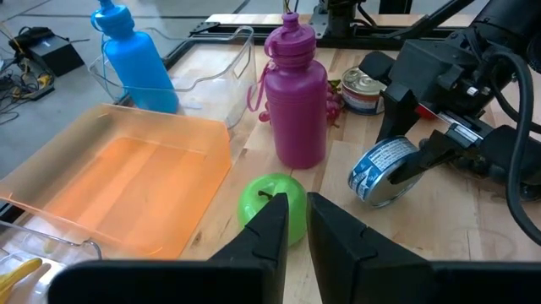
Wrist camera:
- From where the camera is, is the spot at pixel <153, 145> the more distant one compared to the blue label at <383, 167>?
- yes
- Compute the depth of the spot at pixel <8, 116> in camera coordinates. Round it. Write numbers in words.
- two hundred twenty-one centimetres
- ok so the spot at pixel <88, 144> and the spot at pixel <57, 230>, which one is further away from the camera in this shot
- the spot at pixel <88, 144>
